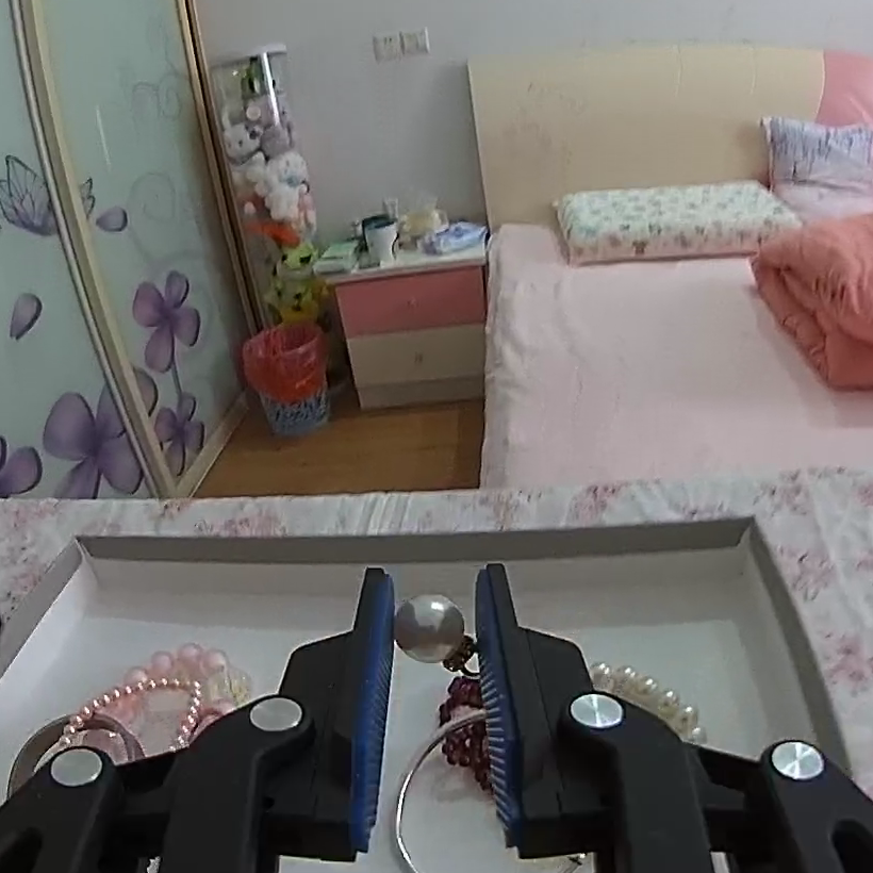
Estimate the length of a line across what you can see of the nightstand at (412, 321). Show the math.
True size ≈ 46.5 cm
Opposite edges: (405, 252), (421, 402)
Size in pixels = sqrt((421 - 405)^2 + (402 - 252)^2) = 151 px
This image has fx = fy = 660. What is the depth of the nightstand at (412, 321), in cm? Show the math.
Depth = focal length * true size / size in pixels = 660 * 46.5 / 151 = 203.2 cm
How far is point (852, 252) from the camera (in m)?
0.918
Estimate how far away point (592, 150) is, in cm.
187.5
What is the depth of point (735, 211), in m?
1.587
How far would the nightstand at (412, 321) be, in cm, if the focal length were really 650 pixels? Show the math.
Depth = focal length * true size / size in pixels = 650 * 46.5 / 151 = 200.2 cm
